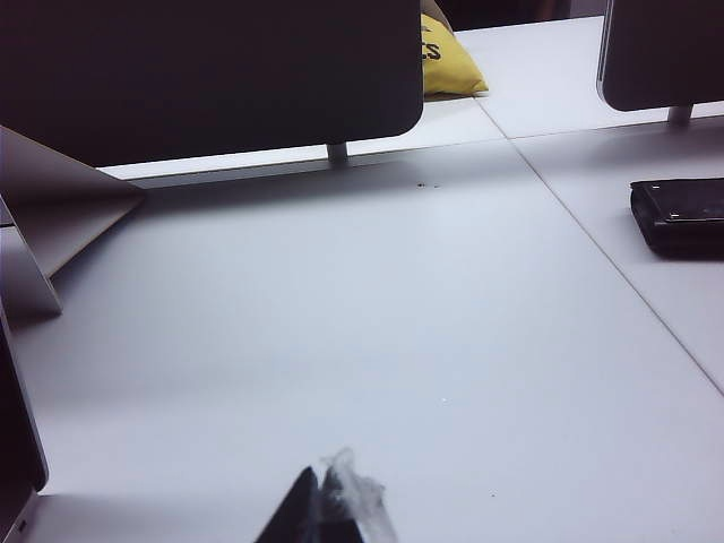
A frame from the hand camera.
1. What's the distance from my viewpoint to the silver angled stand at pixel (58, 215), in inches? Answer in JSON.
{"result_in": 21}
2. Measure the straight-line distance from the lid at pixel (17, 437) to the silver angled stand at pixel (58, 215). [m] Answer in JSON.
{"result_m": 0.36}
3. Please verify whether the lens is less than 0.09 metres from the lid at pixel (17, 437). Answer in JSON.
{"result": false}
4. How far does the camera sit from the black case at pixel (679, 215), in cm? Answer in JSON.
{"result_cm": 38}
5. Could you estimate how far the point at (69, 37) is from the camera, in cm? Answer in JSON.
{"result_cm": 52}
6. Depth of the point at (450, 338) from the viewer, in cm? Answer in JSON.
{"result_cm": 33}
